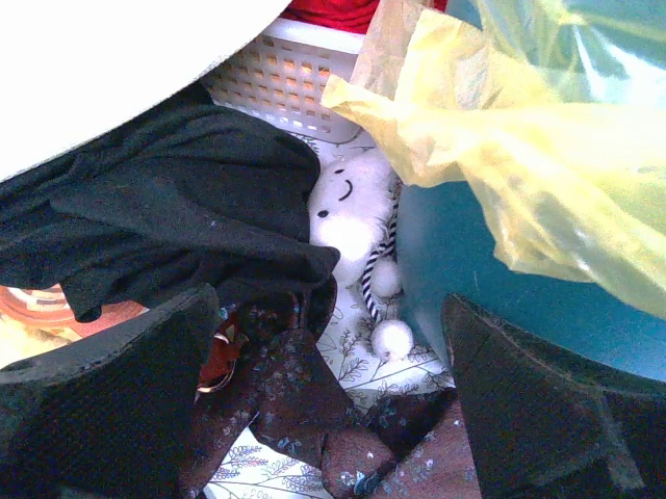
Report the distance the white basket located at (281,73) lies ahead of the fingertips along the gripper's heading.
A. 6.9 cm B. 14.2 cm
B.

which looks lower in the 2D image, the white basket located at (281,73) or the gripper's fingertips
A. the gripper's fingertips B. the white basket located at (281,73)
A.

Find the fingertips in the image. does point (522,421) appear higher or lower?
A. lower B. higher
A.

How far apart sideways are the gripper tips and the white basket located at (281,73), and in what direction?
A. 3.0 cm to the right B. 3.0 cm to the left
B.

